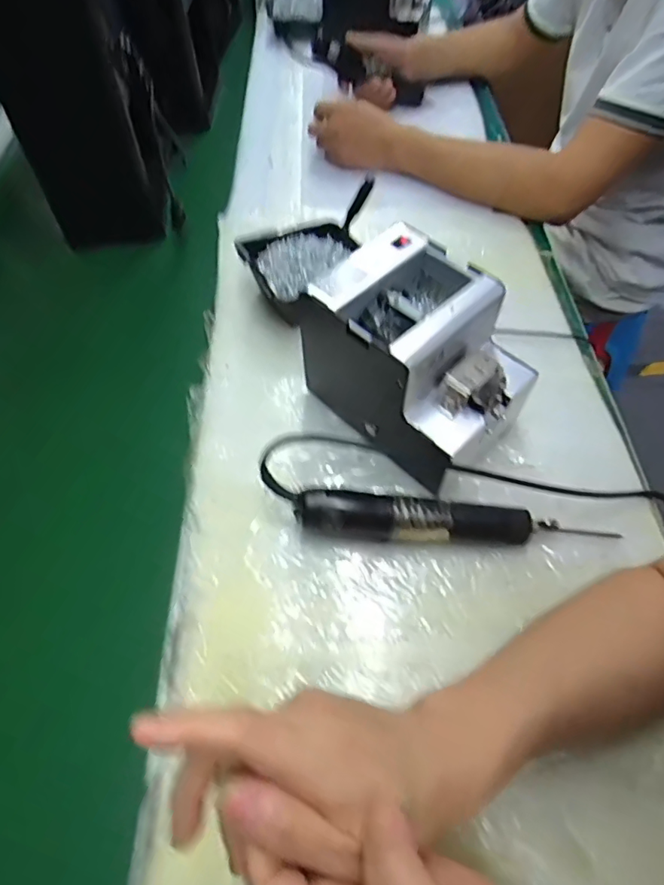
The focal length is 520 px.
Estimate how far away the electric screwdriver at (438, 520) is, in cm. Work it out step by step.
Edge pixels: (293, 504), (620, 536)
Real size parallel to the image plane ≈ 28.6 cm
Size in the image = √((620 − 293)² + (536 − 504)²) = 329 px
Depth = focal length × real size / size in the image = 520 × 28.6 / 329 = 45.2 cm
